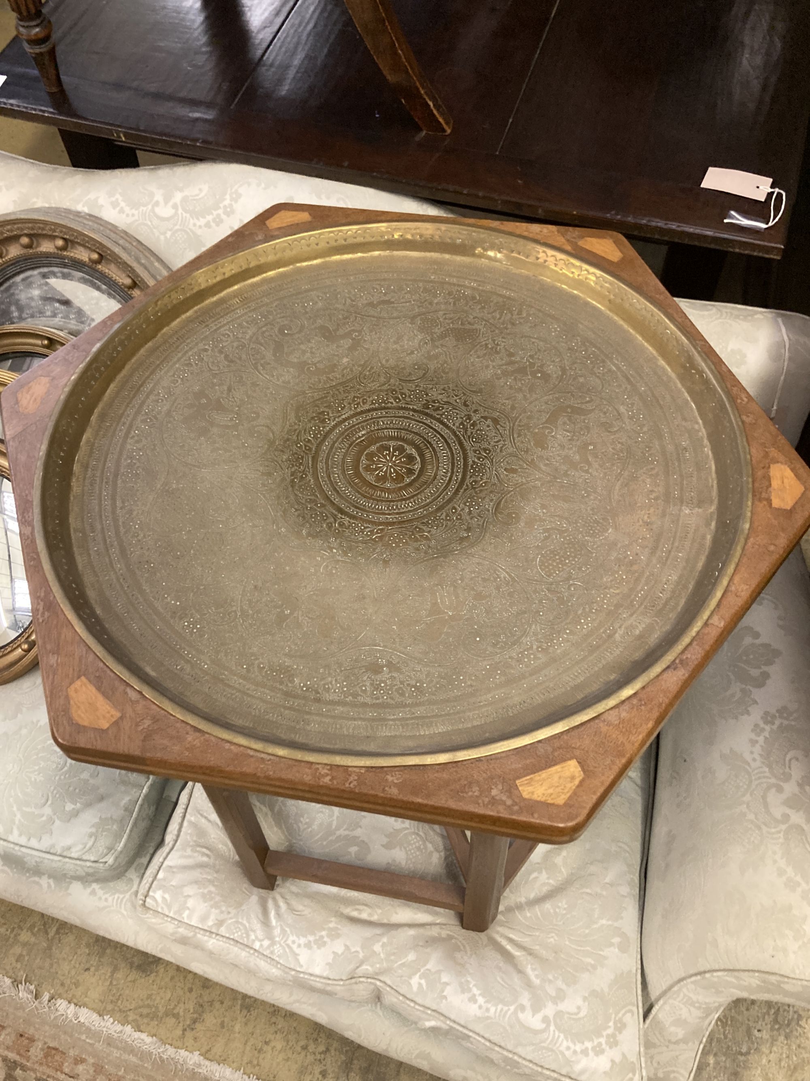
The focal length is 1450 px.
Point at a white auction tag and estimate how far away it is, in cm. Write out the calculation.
Pixel: (738, 183)
Endpoints: (703, 177), (770, 189)
Apparent span = √((770 − 703)² + (189 − 177)²) = 68 px
True span ≈ 8.0 cm
Depth = focal length × true span ÷ apparent span = 1450 × 8.0 ÷ 68 = 170.6 cm
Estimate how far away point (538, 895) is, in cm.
147.8
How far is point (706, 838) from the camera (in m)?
1.373
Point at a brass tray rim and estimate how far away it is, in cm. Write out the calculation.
Pixel: (395, 758)
Endpoints: (39, 536), (752, 498)
Apparent span = √((752 − 39)² + (536 − 498)²) = 714 px
True span ≈ 56.3 cm
Depth = focal length × true span ÷ apparent span = 1450 × 56.3 ÷ 714 = 114.3 cm
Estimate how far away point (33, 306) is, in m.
1.794
